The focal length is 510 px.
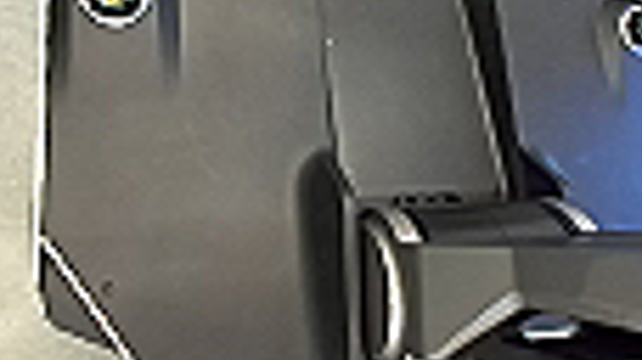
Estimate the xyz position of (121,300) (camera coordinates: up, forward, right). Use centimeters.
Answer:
(-8.9, 38.0, -14.7)

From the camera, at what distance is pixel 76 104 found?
1.294 feet

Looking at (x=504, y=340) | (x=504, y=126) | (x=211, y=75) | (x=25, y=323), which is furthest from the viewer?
(x=25, y=323)

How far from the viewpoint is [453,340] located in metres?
0.313

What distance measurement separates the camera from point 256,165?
0.420 metres

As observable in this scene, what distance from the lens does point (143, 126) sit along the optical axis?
40.6 centimetres

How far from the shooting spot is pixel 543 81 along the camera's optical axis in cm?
52.1

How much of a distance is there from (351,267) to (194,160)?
5.95 inches

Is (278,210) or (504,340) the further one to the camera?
(278,210)

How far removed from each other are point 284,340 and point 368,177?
0.167 m

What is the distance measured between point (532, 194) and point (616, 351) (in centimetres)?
25.5

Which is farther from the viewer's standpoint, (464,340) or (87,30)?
(87,30)

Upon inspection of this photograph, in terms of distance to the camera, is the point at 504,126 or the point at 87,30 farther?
the point at 504,126

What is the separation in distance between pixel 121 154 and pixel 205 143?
0.211 ft

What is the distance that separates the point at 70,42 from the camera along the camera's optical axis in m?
0.397

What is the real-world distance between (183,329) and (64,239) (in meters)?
0.109

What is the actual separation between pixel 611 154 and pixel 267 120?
0.364m

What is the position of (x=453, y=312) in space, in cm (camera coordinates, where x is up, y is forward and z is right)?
(-8.1, 31.2, 8.1)

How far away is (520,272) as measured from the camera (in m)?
0.268

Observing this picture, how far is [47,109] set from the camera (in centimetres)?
38.9

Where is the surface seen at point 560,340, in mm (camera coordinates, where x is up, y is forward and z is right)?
(-90, 284, 134)

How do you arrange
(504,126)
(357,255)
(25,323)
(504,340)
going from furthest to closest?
1. (25,323)
2. (504,126)
3. (357,255)
4. (504,340)

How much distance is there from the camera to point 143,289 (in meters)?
0.385
